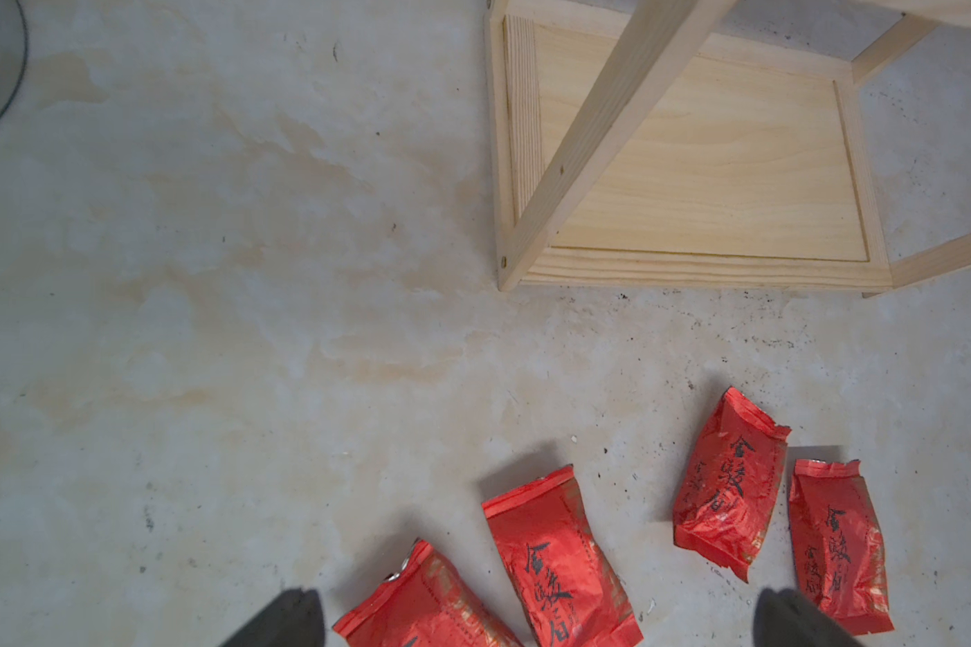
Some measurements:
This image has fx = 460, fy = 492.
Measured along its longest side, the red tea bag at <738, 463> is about 9.3 centimetres.
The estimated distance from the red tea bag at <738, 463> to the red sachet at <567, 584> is 12.0 centimetres.
